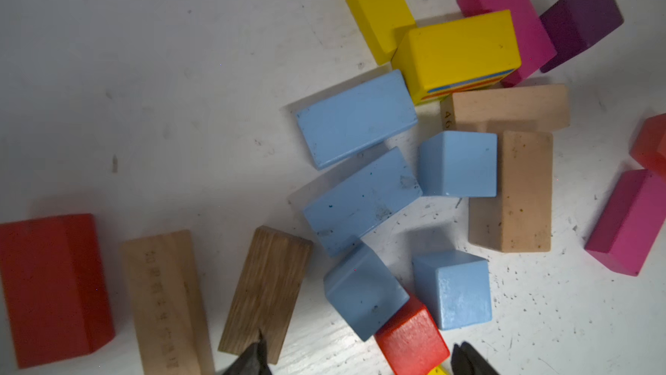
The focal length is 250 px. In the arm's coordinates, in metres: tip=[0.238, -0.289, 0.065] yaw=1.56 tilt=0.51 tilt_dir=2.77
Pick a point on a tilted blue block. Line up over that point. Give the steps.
Tilted blue block: pixel (363, 291)
Spot straight below the gripper: (348, 326)
Gap right in the image ≈ 0.007 m
Gap up in the image ≈ 0.014 m
Image right, in the arm's axes = (cos(yaw), sin(yaw)) = (cos(1.56), sin(1.56)) = (0.011, 1.000)
Image up, in the arm's axes = (-sin(yaw), cos(yaw)) = (-1.000, 0.011)
Move = gap right × image right + gap up × image up = 0.007 × (0.011, 1.000) + 0.014 × (-1.000, 0.011) = (-0.014, 0.007) m
New position = tip + move = (0.238, -0.289) + (-0.014, 0.007) = (0.224, -0.282) m
Distance to move = √((-0.014)² + 0.007²) = 0.016 m
Lined up before moving (within 0.02 m)? 0.016 < 0.02, so yes
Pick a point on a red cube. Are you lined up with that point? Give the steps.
Red cube: pixel (412, 342)
Spot straight below the gripper: (348, 326)
Gap right in the image ≈ 0.032 m
Gap up in the image ≈ -0.011 m
Image right, in the arm's axes = (cos(yaw), sin(yaw)) = (cos(1.56), sin(1.56)) = (0.011, 1.000)
Image up, in the arm's axes = (-sin(yaw), cos(yaw)) = (-1.000, 0.011)
Move = gap right × image right + gap up × image up = 0.032 × (0.011, 1.000) + (-0.011) × (-1.000, 0.011) = (0.011, 0.032) m
New position = tip + move = (0.238, -0.289) + (0.011, 0.032) = (0.249, -0.257) m
Distance to move = √(0.011² + 0.032²) = 0.034 m
Lined up (within 0.02 m)? 0.034 ≥ 0.02, so no
